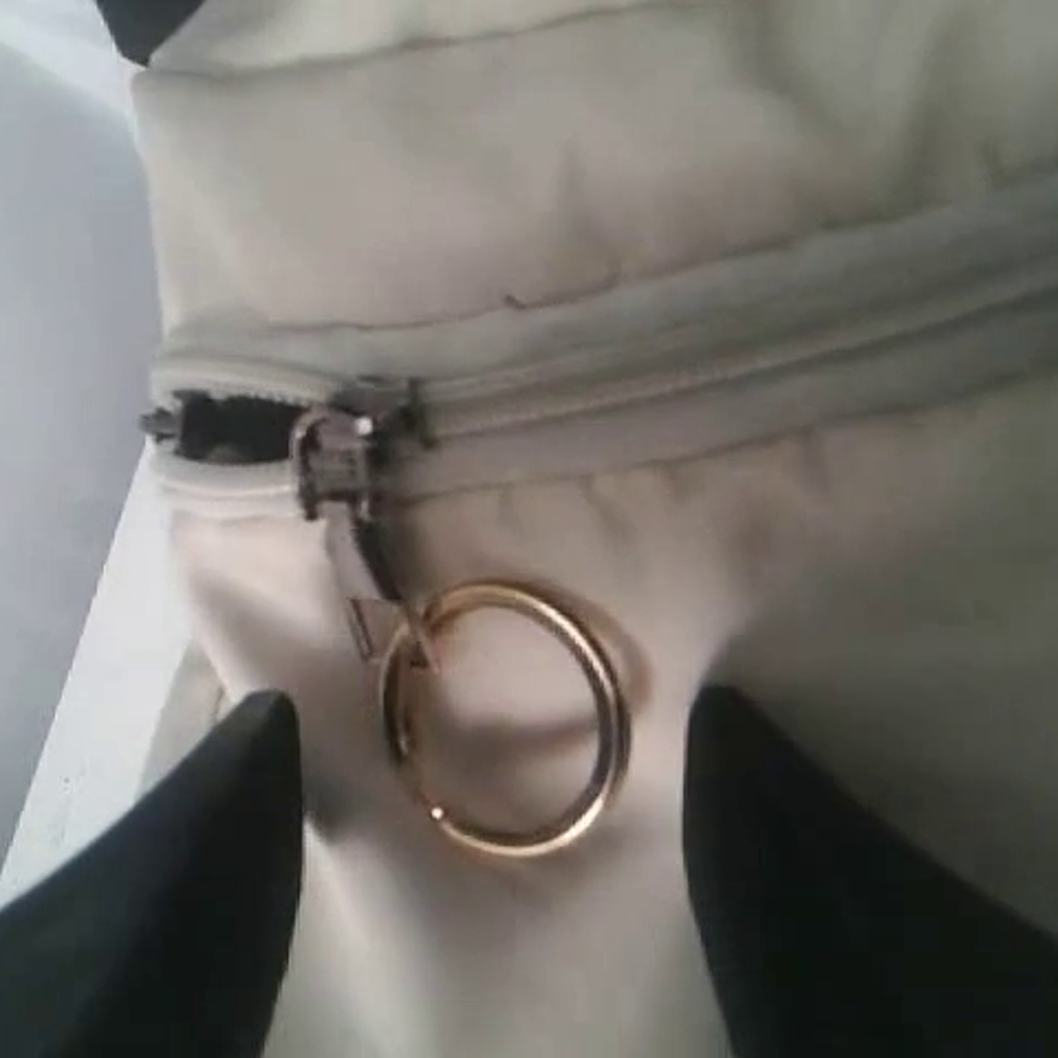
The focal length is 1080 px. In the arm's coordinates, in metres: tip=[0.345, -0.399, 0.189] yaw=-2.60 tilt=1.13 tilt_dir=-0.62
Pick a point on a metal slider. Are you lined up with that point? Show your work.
Metal slider: at (329, 450)
Going straight down, the gripper lands at: (512, 778)
Offset right in the picture: about 0.001 m
Offset up in the picture: about 0.026 m
Picture right, in the arm's axes = (cos(yaw), sin(yaw)) = (cos(-2.60), sin(-2.60)) = (-0.857, -0.516)
Picture up, in the arm's axes = (-sin(yaw), cos(yaw)) = (0.516, -0.857)
Move = offset right * picture right + offset up * picture up = 0.001 * (-0.857, -0.516) + 0.026 * (0.516, -0.857) = (0.013, -0.023) m
New position = tip + move = (0.345, -0.399) + (0.013, -0.023) = (0.358, -0.422) m
Length of the move = sqrt(0.013^2 + (-0.023)^2) = 0.026 m
Lined up (within 0.02 m)? 0.026 >= 0.02, so no
